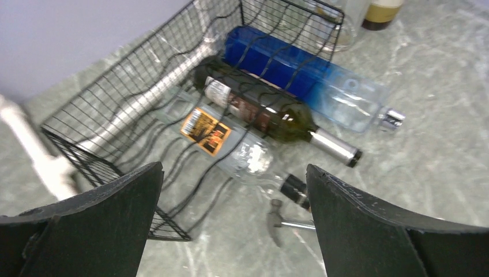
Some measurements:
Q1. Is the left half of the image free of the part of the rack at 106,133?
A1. No.

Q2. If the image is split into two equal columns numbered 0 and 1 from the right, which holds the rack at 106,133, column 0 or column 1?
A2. Column 1.

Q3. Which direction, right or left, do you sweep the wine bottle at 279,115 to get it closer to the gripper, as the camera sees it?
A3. Left.

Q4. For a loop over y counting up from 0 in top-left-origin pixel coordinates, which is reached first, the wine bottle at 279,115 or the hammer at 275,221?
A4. The wine bottle.

